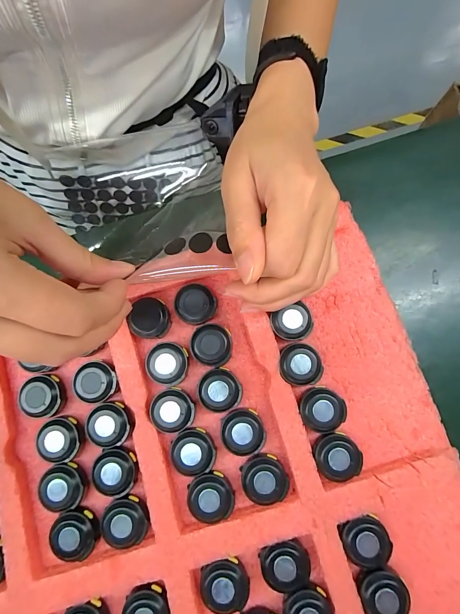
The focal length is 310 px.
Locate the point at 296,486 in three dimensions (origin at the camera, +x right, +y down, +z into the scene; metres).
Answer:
(0.043, 0.117, 0.203)

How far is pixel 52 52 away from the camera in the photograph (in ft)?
0.70

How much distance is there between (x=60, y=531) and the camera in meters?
0.20

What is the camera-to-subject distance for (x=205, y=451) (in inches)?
8.22

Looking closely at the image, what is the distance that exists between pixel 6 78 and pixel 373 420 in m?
0.36

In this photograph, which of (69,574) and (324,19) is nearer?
(69,574)

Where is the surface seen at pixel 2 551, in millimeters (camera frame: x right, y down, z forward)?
(-150, 161, 205)

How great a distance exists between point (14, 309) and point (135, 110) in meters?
0.22

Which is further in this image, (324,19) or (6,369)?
(324,19)

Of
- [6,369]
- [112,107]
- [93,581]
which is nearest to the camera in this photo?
[93,581]

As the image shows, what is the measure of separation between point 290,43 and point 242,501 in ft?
1.05

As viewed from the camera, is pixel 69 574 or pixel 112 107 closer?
pixel 69 574

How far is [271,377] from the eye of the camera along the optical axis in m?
0.22

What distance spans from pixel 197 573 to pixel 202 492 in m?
0.06

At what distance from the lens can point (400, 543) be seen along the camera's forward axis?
0.20 meters

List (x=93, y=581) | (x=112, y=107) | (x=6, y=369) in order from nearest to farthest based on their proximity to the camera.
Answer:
(x=93, y=581) → (x=6, y=369) → (x=112, y=107)

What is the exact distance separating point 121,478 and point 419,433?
20.5cm

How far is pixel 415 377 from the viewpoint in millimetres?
221

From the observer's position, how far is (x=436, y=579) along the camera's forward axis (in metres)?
0.20

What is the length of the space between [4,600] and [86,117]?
34.7cm

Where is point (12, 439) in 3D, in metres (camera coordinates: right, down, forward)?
(-0.154, 0.094, 0.220)

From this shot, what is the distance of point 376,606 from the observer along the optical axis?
188 millimetres

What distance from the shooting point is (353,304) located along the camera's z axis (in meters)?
0.23
